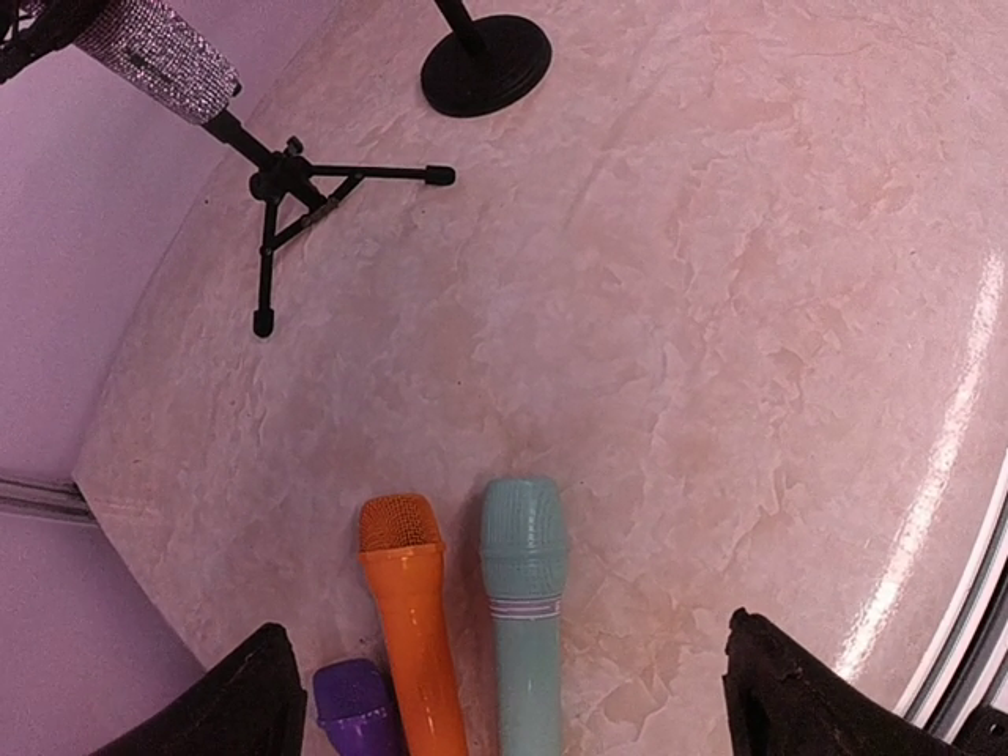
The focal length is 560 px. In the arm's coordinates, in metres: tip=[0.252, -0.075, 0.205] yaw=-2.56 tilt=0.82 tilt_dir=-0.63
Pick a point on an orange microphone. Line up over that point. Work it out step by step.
Orange microphone: pixel (400, 536)
Spot straight below the gripper: (646, 578)
Offset right in the image ≈ -0.120 m
Offset up in the image ≈ 0.026 m
Image right, in the arm's axes = (cos(yaw), sin(yaw)) = (cos(-2.56), sin(-2.56)) = (-0.836, -0.549)
Image up, in the arm's axes = (-sin(yaw), cos(yaw)) = (0.549, -0.836)
Move = offset right × image right + offset up × image up = -0.120 × (-0.836, -0.549) + 0.026 × (0.549, -0.836) = (0.115, 0.044) m
New position = tip + move = (0.252, -0.075) + (0.115, 0.044) = (0.367, -0.031) m
Distance to move = √(0.115² + 0.044²) = 0.123 m
Lined up already (within 0.02 m)? 0.123 ≥ 0.02, so no
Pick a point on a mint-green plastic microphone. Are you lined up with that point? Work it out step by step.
Mint-green plastic microphone: pixel (523, 550)
Spot straight below the gripper: (646, 578)
Offset right in the image ≈ -0.054 m
Offset up in the image ≈ 0.019 m
Image right, in the arm's axes = (cos(yaw), sin(yaw)) = (cos(-2.56), sin(-2.56)) = (-0.836, -0.549)
Image up, in the arm's axes = (-sin(yaw), cos(yaw)) = (0.549, -0.836)
Move = offset right × image right + offset up × image up = -0.054 × (-0.836, -0.549) + 0.019 × (0.549, -0.836) = (0.056, 0.014) m
New position = tip + move = (0.252, -0.075) + (0.056, 0.014) = (0.308, -0.061) m
Distance to move = √(0.056² + 0.014²) = 0.058 m
Lined up (within 0.02 m)? 0.058 ≥ 0.02, so no
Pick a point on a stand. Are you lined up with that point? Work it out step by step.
Stand: pixel (492, 62)
Spot straight below the gripper: (646, 578)
Offset right in the image ≈ -0.071 m
Offset up in the image ≈ 0.370 m
Image right, in the arm's axes = (cos(yaw), sin(yaw)) = (cos(-2.56), sin(-2.56)) = (-0.836, -0.549)
Image up, in the arm's axes = (-sin(yaw), cos(yaw)) = (0.549, -0.836)
Move = offset right × image right + offset up × image up = -0.071 × (-0.836, -0.549) + 0.370 × (0.549, -0.836) = (0.262, -0.270) m
New position = tip + move = (0.252, -0.075) + (0.262, -0.270) = (0.514, -0.345) m
Distance to move = √(0.262² + (-0.270)²) = 0.376 m
Lined up (within 0.02 m)? 0.376 ≥ 0.02, so no
